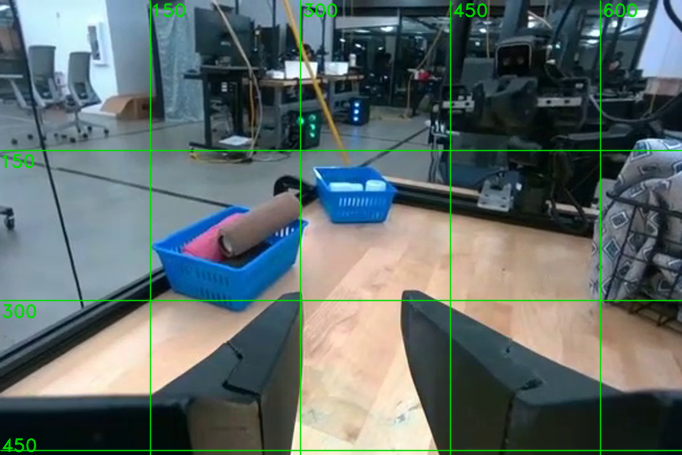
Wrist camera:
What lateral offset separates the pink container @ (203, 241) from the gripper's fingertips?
From here, 13 centimeters to the left.

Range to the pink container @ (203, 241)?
I'd estimate 45 centimeters.

